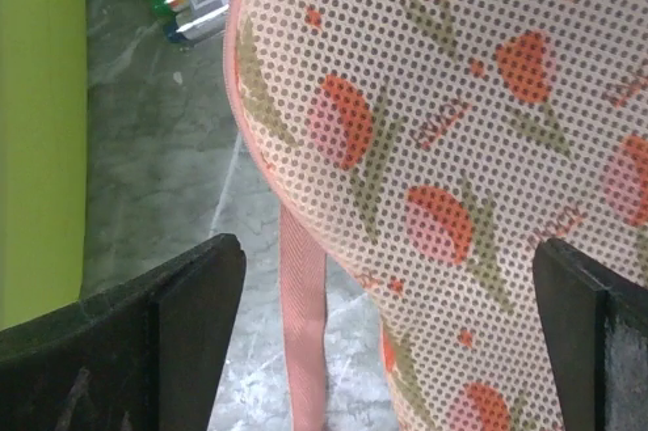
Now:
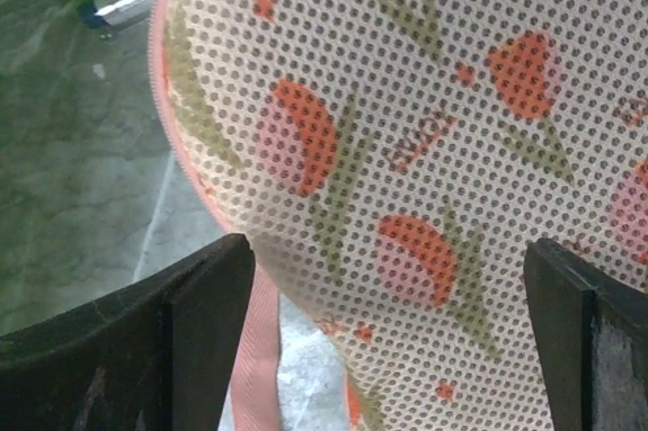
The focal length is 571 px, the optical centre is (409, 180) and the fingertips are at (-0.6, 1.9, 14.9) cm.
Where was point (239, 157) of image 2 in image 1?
[294, 138]
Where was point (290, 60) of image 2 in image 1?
[334, 59]
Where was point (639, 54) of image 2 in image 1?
[621, 46]
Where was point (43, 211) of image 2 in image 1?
[131, 196]
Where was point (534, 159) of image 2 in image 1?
[536, 137]
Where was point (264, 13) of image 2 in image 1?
[313, 22]
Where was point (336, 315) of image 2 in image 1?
[372, 270]
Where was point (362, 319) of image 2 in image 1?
[394, 273]
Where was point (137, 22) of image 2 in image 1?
[209, 37]
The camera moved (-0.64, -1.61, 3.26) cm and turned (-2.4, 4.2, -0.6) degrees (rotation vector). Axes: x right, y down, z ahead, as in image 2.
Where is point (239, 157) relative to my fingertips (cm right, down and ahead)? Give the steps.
Same point in image 1: (294, 138)
Lens distortion: small
Without the rotation = (294, 138) rotated by (2.4, -4.2, 0.6) degrees = (250, 111)
Disparity in y = 111 − 157 = -46 px
Pixels from centre = 111 − 180 = -69 px
Depth = (focal length × move down − pixels from centre × move ahead) ÷ disparity = (571 × (-1.61) − (-69) × 3.26) ÷ (-46) = (-919.31 − (-224.94)) ÷ (-46) = -694.37 ÷ (-46) = 15.1 cm
Right of the camera = (x − centre x) × depth ÷ focal length = (239 − 409) × 15.1 ÷ 571 = -4.5 cm
Down from the camera = (y − centre y) × depth ÷ focal length = (157 − 180) × 15.1 ÷ 571 = -0.6 cm
Offset = (right, down, depth) − fingertips = (-4.5, -0.6, 15.1) − (-0.6, 1.9, 14.9) = (-3.9, -2.5, 0.2) cm
If I closed now, would that point be between the fingertips? no
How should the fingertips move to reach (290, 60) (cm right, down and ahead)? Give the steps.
Same point in image 1: (334, 59)
Lens distortion: small
Without the rotation = (334, 59) rotated by (2.4, -4.2, 0.6) degrees = (291, 31)
Disparity in y = 31 − 60 = -29 px
Pixels from centre = 31 − 180 = -149 px
Depth = (focal length × move down − pixels from centre × move ahead) ÷ disparity = (571 × (-1.61) − (-149) × 3.26) ÷ (-29) = (-919.31 − (-485.74)) ÷ (-29) = -433.57 ÷ (-29) = 15.0 cm
Right of the camera = (x − centre x) × depth ÷ focal length = (290 − 409) × 15.0 ÷ 571 = -3.1 cm
Down from the camera = (y − centre y) × depth ÷ focal length = (60 − 180) × 15.0 ÷ 571 = -3.2 cm
Offset = (right, down, depth) − fingertips = (-3.1, -3.2, 15.0) − (-0.6, 1.9, 14.9) = (-2.5, -5.1, 0.1) cm
If I closed now, would that point be between the fingertips? no
